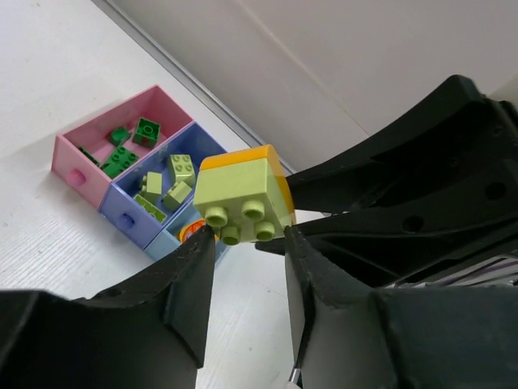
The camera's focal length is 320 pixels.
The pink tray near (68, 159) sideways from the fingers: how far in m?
Close to 0.21 meters to the left.

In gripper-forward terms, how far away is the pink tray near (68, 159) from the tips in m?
Roughly 0.17 meters.

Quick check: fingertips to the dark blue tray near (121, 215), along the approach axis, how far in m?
Approximately 0.14 meters.

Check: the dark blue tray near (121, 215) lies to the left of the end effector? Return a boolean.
True

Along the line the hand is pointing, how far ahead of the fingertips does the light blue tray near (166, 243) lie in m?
Still 0.11 meters.

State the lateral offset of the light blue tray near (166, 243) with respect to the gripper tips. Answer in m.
Looks like 0.10 meters to the left.

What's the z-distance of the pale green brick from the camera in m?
0.13 meters, roughly.

